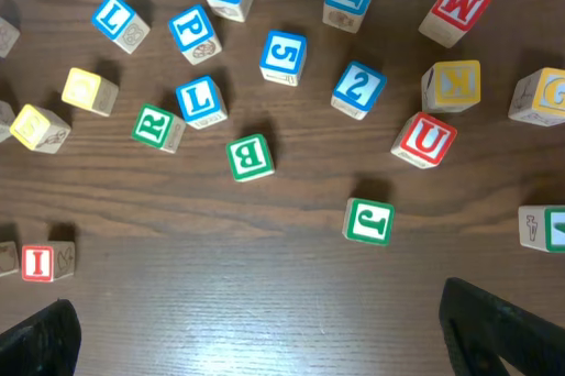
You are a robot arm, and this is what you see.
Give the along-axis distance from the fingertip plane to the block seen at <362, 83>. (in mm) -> 199 mm.
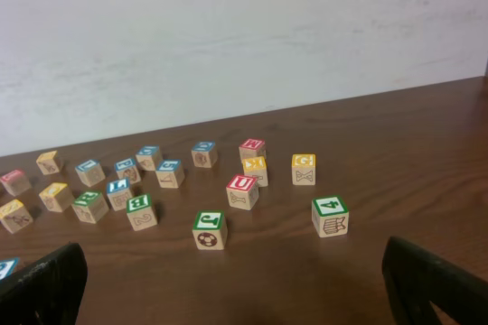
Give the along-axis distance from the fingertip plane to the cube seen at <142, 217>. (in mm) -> 225 mm.
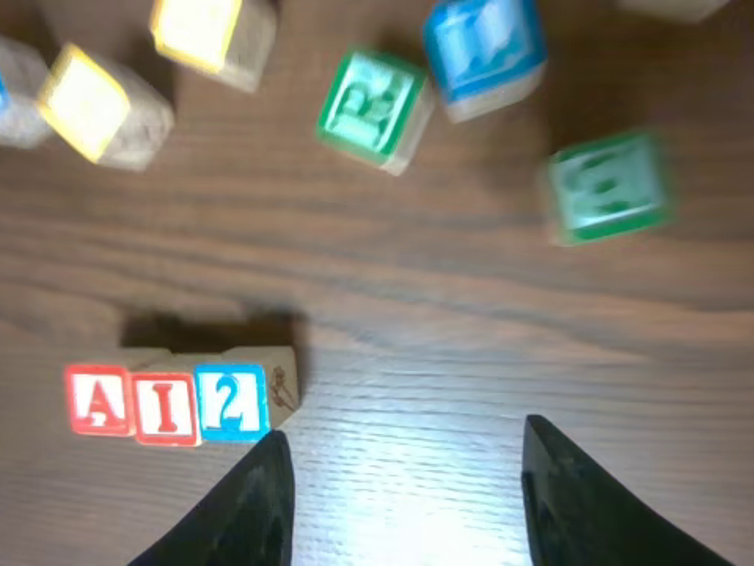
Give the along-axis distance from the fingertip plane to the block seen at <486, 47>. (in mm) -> 109 mm.
